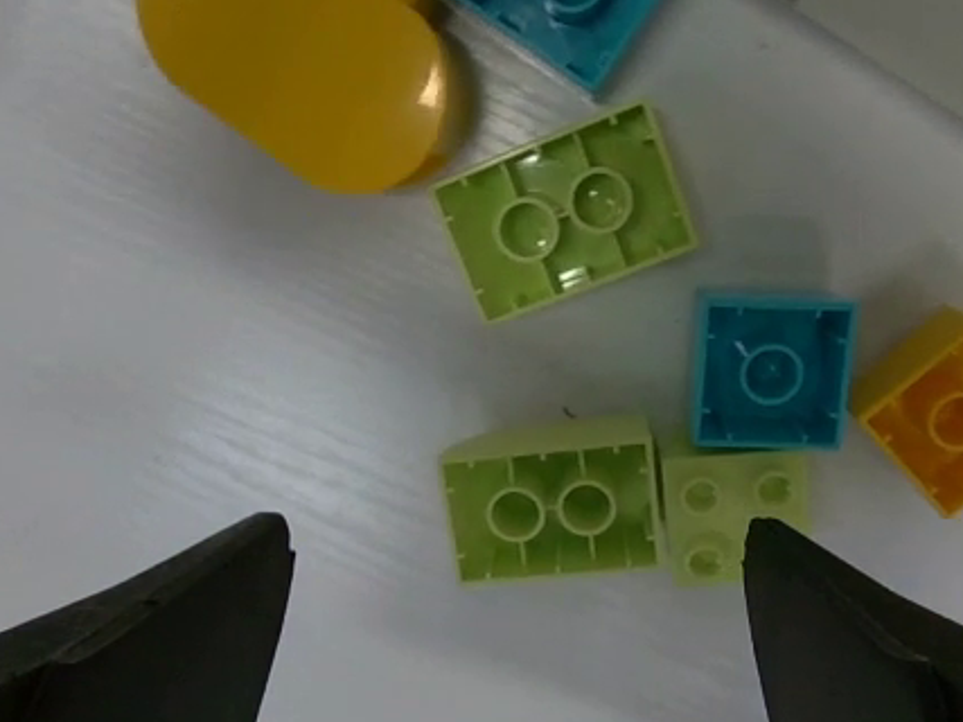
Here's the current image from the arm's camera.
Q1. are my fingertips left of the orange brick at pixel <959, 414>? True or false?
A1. true

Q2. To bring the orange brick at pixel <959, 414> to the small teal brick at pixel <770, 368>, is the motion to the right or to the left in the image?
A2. left

